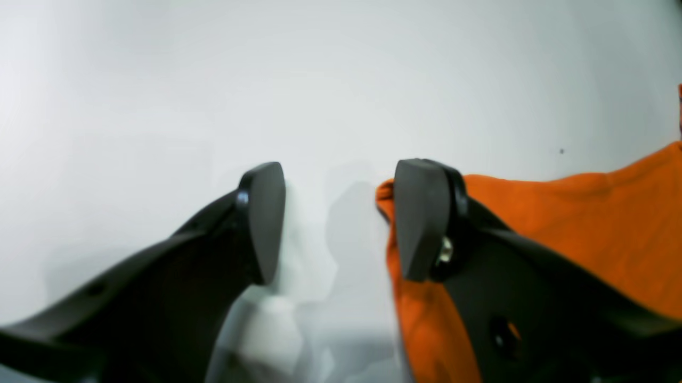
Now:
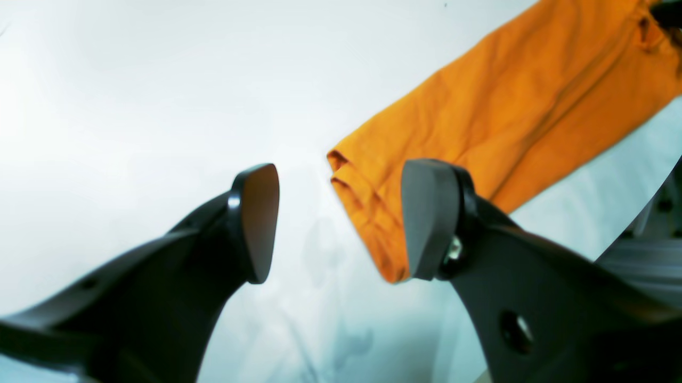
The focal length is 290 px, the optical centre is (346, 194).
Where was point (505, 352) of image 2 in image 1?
on the gripper
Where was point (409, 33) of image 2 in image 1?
[517, 144]
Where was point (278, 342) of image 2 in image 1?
out of view
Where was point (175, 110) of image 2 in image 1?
[80, 131]
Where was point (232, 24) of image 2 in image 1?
[267, 26]
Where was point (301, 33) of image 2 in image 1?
[372, 85]
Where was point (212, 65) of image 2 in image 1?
[200, 76]
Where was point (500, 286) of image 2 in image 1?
on the gripper
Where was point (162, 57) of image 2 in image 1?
[106, 25]
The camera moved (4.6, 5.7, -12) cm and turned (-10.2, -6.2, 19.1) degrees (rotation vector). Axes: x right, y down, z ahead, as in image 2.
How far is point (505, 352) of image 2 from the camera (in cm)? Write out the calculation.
Same point in image 1: it moves with the camera, so can't triangulate
Depth by eye ≈ 6.8 cm
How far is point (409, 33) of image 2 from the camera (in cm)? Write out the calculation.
Same point in image 1: (517, 144)
Lens distortion: small
With the camera's turn undone = (517, 144) rotated by (10.2, 6.2, -19.1) degrees = (536, 15)
Shift in x = 536 - 409 = 127 px
Pixels from centre = 536 - 346 = 190 px
Depth = (focal length * move right - pixels from centre * move ahead) / shift = (290 * 4.6 - 190 * (-12)) / 127 = (1334 - (-2280)) / 127 = 3614 / 127 = 28.5 cm
